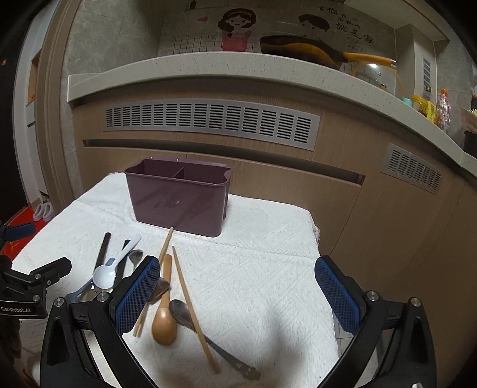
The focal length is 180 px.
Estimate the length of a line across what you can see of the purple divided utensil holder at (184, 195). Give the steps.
True span ≈ 12.8 cm
Opposite edges: (170, 227), (180, 159)
Apparent span = √((180 − 170)² + (227 − 159)²) = 69 px
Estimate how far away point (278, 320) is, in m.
0.195
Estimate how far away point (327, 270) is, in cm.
8.8
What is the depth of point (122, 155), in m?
0.461
